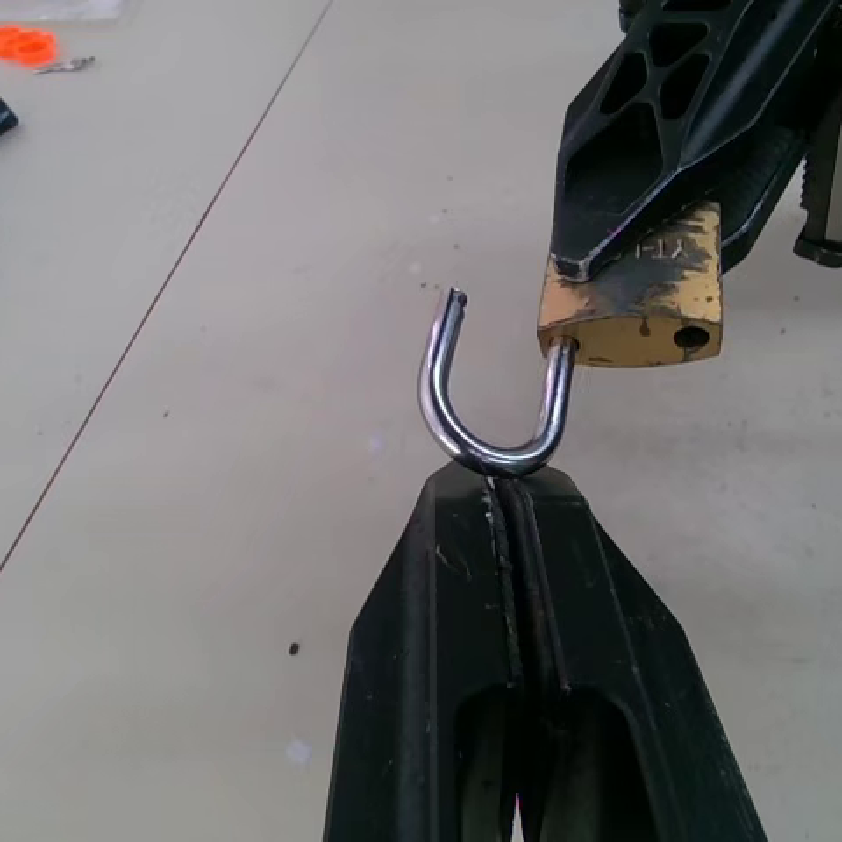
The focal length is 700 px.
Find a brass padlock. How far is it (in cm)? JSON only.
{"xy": [635, 314], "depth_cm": 9.4}
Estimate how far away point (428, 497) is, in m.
0.081
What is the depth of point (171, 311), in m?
0.275
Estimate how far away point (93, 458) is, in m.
0.229
